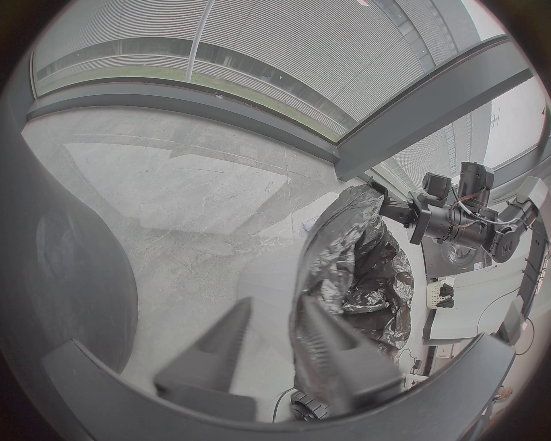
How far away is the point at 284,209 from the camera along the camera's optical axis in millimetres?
416

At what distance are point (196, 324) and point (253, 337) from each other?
125 millimetres

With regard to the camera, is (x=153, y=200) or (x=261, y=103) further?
(x=261, y=103)

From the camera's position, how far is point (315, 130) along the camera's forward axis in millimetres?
540

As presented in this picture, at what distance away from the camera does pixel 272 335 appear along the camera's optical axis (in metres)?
0.293

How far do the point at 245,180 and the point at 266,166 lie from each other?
0.090 meters

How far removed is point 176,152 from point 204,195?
138mm

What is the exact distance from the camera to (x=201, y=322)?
0.236 metres

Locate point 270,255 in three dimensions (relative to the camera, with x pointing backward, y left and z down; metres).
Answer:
(-0.353, 0.012, 0.082)

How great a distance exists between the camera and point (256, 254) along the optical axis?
0.336 m

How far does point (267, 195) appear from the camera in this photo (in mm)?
398

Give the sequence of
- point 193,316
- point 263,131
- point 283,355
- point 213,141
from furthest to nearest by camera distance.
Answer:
point 263,131
point 213,141
point 283,355
point 193,316

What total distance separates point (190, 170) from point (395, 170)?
115.8 centimetres

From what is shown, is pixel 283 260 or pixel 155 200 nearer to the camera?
pixel 155 200

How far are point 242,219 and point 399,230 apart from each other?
1.158m

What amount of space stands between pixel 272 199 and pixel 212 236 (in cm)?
18.6

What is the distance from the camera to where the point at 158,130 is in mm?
288

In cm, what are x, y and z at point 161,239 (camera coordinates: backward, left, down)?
(-24.4, 22.1, 3.6)

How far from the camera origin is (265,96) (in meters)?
0.396

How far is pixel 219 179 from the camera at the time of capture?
13.50 inches

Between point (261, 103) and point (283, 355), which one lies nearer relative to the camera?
point (283, 355)

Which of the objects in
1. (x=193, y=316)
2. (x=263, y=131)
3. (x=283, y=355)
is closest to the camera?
(x=193, y=316)

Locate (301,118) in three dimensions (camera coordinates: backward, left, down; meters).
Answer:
(-0.487, -0.097, -0.388)
